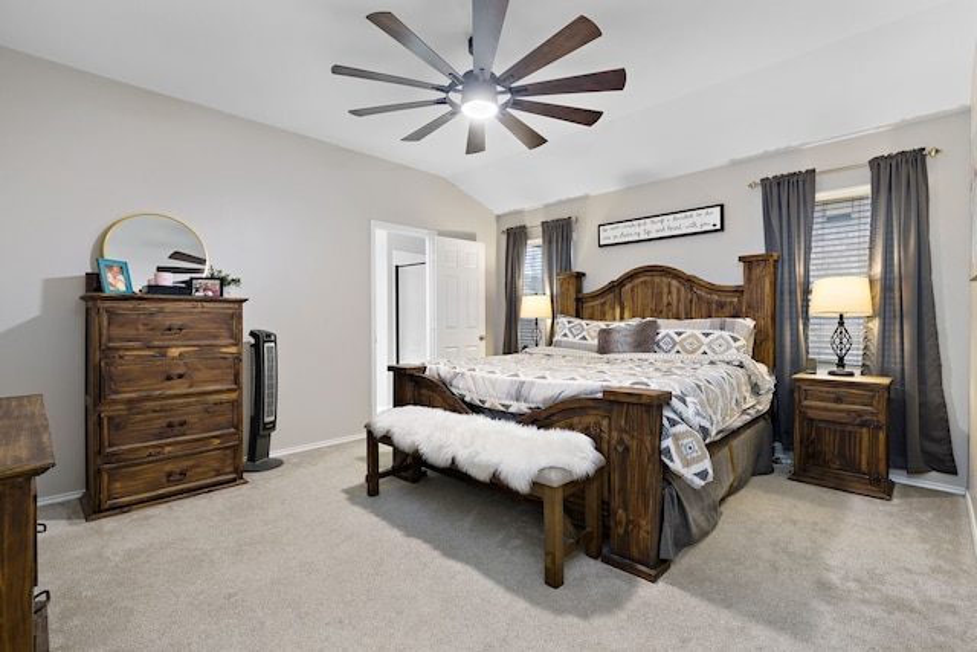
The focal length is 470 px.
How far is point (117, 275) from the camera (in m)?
3.104
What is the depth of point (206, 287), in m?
3.312
